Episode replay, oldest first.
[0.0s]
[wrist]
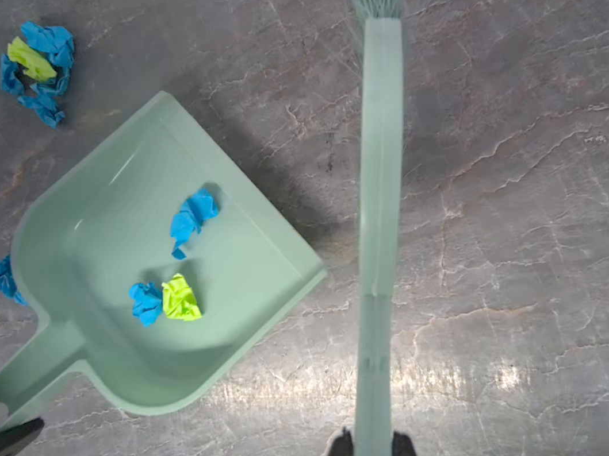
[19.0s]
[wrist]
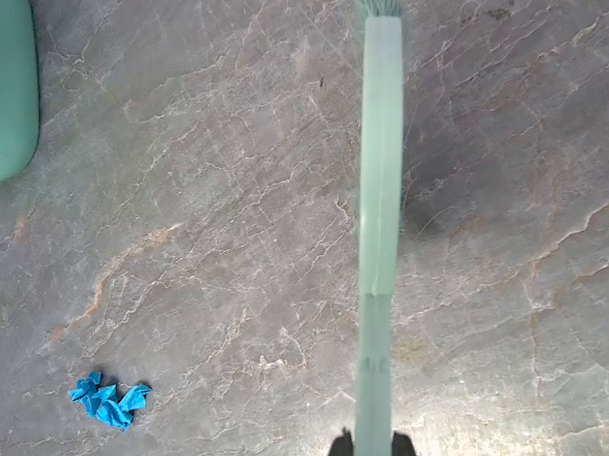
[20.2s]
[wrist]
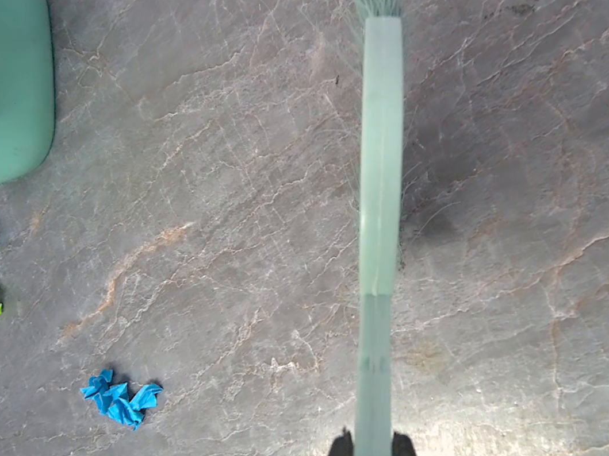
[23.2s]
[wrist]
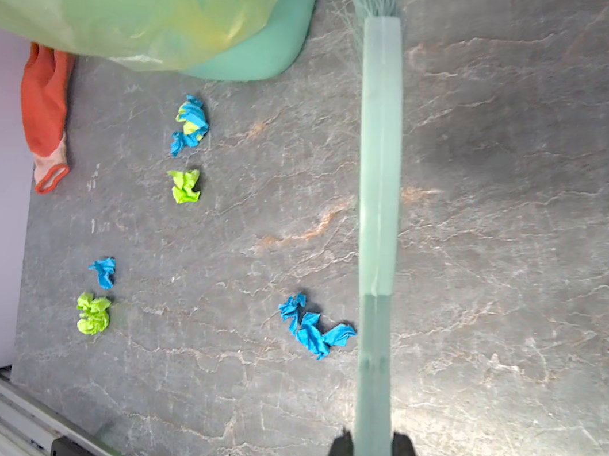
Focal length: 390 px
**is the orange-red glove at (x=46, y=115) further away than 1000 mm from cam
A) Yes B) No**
B)

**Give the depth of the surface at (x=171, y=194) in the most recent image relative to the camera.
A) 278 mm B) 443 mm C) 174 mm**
B)

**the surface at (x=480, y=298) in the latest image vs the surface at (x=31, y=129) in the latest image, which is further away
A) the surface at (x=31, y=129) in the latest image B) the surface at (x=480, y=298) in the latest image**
A)

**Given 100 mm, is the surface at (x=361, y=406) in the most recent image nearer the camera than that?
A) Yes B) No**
A)

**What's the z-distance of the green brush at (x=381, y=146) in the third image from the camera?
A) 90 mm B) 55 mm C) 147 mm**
A)

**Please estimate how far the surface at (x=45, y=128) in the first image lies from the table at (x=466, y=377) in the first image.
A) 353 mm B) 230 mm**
A)

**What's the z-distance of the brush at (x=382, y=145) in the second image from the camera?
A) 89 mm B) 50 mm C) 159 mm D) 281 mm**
A)

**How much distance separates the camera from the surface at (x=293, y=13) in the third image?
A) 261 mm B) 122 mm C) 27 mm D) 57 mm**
A)

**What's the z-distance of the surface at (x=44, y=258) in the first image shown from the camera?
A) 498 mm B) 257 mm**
B)

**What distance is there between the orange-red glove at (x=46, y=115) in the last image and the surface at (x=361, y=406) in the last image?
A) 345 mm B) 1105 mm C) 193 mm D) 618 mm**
D)

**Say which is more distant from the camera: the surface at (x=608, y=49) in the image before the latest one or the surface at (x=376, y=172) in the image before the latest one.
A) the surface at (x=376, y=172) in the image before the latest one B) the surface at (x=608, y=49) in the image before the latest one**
B)

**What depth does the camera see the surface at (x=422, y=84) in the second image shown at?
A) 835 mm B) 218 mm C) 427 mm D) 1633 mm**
B)

